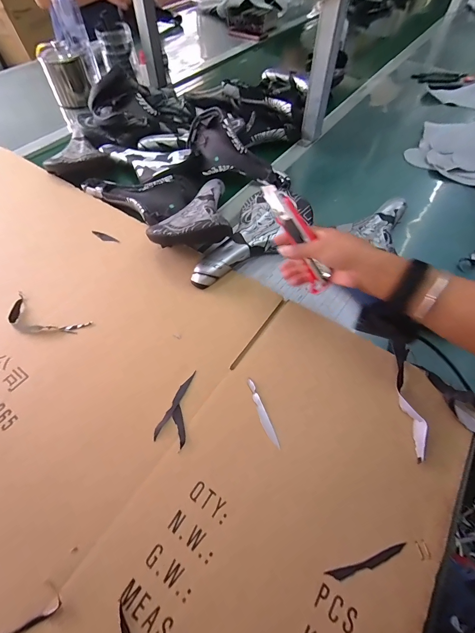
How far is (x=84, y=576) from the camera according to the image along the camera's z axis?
0.293 meters

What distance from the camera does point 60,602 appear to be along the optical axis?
0.915 ft

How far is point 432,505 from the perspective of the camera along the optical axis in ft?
1.081

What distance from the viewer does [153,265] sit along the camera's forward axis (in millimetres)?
511

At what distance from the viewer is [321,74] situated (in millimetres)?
680

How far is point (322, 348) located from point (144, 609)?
34.0 cm

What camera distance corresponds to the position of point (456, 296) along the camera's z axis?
1.038ft

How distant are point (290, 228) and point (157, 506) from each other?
37.0cm

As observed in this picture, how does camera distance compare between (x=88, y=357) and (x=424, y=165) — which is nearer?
(x=88, y=357)

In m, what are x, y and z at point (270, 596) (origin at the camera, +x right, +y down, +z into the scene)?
(0.031, 0.268, 0.287)

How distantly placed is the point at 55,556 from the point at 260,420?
249 millimetres

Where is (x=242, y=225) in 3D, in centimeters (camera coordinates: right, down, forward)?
(0.8, -16.6, 54.6)

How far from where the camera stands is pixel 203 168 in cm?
70.9

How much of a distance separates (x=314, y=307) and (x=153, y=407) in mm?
309

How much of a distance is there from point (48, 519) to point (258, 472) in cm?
23.0

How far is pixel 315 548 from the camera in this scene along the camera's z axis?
307 mm

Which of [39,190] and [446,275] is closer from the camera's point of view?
[446,275]

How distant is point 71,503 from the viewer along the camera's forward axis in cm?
33.1

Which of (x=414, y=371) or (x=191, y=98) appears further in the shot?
(x=191, y=98)

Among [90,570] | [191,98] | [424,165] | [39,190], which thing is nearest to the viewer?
[90,570]

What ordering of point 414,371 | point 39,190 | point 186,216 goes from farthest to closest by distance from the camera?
1. point 39,190
2. point 186,216
3. point 414,371

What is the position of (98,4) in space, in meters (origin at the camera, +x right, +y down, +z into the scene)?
(-0.566, -1.271, 1.226)

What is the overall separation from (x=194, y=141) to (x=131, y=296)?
44.5 centimetres
